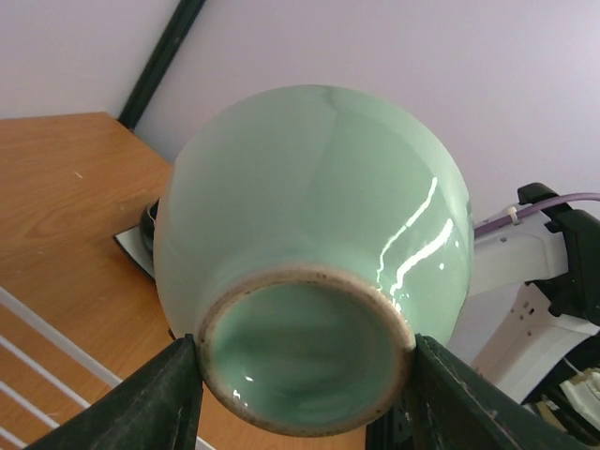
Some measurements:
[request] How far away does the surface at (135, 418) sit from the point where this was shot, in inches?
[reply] About 2.3 in.
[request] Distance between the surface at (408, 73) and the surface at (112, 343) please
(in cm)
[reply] About 61.9 cm.
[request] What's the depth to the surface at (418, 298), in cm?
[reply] About 9.7 cm.
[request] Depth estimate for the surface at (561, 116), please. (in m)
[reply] About 0.609 m.
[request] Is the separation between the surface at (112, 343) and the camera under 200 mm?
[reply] No.
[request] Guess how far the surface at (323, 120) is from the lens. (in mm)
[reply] About 101 mm.
